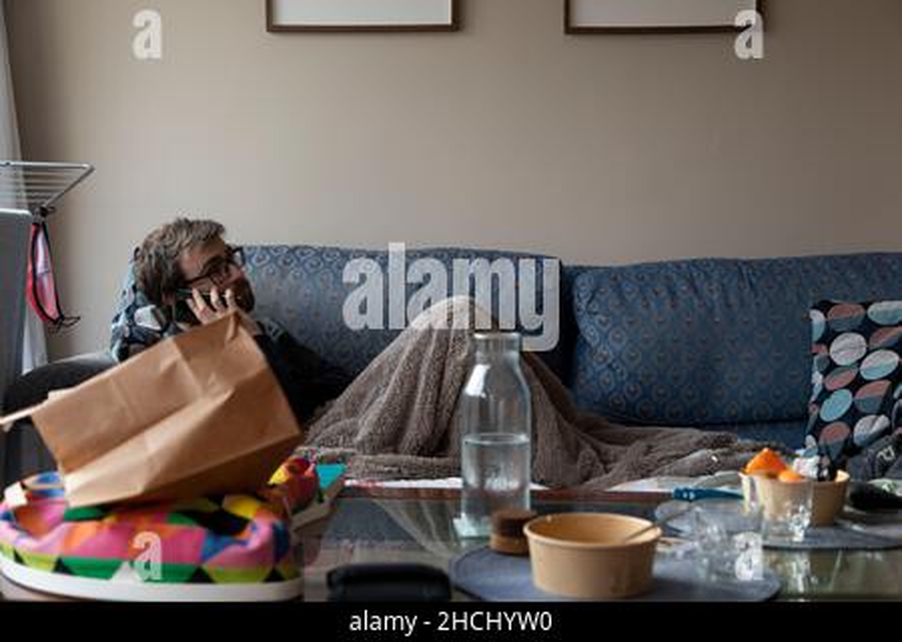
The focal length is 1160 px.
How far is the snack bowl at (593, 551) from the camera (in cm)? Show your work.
Edge pixels: (523, 533), (662, 533)
True size ≈ 12.7 cm
Size in pixels = 662 - 523 = 139 px
Distance = focal length · true size / size in pixels = 1160 · 12.7 / 139 = 106.0 cm
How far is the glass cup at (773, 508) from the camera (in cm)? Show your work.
Edge pixels: (743, 505), (812, 505)
True size ≈ 7.9 cm
Size in pixels = 812 - 743 = 69 px
Distance = focal length · true size / size in pixels = 1160 · 7.9 / 69 = 132.8 cm
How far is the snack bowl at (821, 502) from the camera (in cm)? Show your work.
Edge pixels: (741, 486), (849, 484)
True size ≈ 12.6 cm
Size in pixels = √((849 - 741)² + (486 - 484)²) = 108 px
Distance = focal length · true size / size in pixels = 1160 · 12.6 / 108 = 135.3 cm
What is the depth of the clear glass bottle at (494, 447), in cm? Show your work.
Edge pixels: (494, 331), (489, 536)
True size ≈ 24.1 cm
Size in pixels = √((494 - 489)² + (536 - 331)²) = 205 px
Distance = focal length · true size / size in pixels = 1160 · 24.1 / 205 = 136.4 cm
